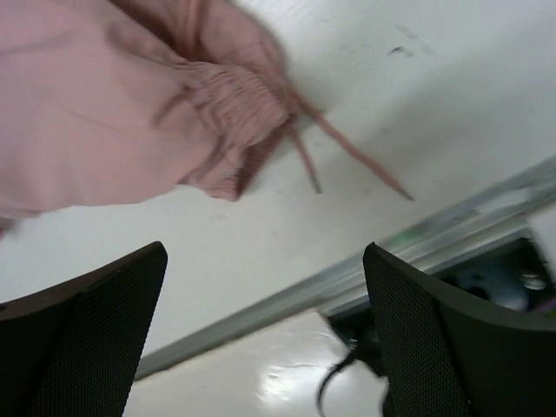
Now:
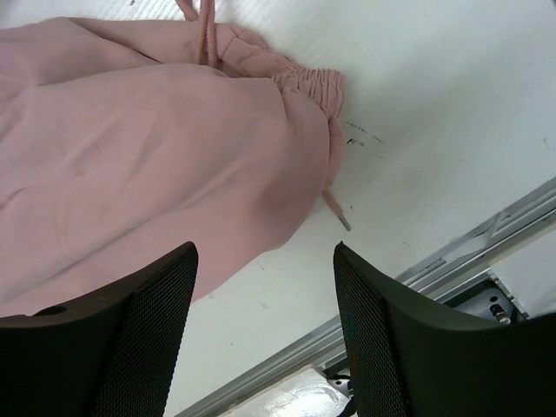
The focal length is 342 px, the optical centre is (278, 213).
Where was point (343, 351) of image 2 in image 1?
[350, 299]
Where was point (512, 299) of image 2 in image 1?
[544, 263]
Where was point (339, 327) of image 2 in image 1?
[350, 272]
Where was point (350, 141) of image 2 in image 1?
[396, 50]
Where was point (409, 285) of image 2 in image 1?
[433, 235]
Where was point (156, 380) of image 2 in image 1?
on the gripper
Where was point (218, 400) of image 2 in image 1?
[214, 335]
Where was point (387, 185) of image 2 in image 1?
[429, 110]
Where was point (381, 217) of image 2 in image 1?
[416, 148]
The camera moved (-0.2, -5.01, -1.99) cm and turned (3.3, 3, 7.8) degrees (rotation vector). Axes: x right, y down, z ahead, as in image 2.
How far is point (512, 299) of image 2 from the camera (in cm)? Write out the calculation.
Same point in image 1: (544, 263)
Lens distortion: small
Without the rotation = (544, 263) rotated by (-3.3, -3, -7.8) degrees = (524, 247)
Parallax in y = 247 - 299 = -52 px
Pixels from centre = 247 - 213 = 34 px
Depth = (focal length * move down - pixels from centre * move ahead) / parallax = (342 * (-5.01) - 34 * (-1.99)) / (-52) = (-1713.42 - (-67.66)) / (-52) = -1645.76 / (-52) = 31.6 cm
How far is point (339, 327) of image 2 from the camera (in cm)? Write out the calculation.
Same point in image 1: (350, 272)
Lens distortion: small
Without the rotation = (350, 272) rotated by (-3.3, -3, -7.8) degrees = (341, 283)
Parallax in y = 283 - 327 = -44 px
Pixels from centre = 283 - 213 = 70 px
Depth = (focal length * move down - pixels from centre * move ahead) / parallax = (342 * (-5.01) - 70 * (-1.99)) / (-44) = (-1713.42 - (-139.3)) / (-44) = -1574.12 / (-44) = 35.8 cm
